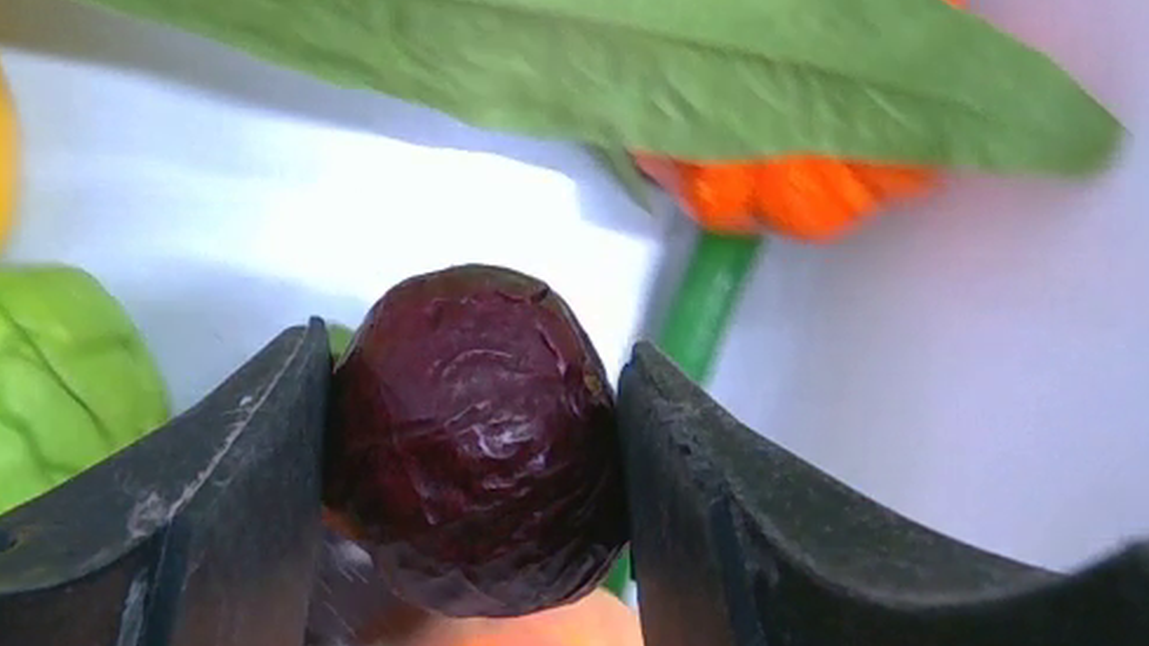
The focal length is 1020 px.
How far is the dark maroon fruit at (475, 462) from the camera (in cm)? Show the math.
True span ~ 4.6 cm
Endpoints: (475, 264), (475, 616)
Span in the image = 616 - 264 = 352 px
Depth = focal length * true span / span in the image = 1020 * 4.6 / 352 = 13.3 cm
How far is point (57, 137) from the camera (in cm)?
23.7
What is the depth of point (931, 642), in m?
0.045
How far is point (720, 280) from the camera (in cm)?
25.5
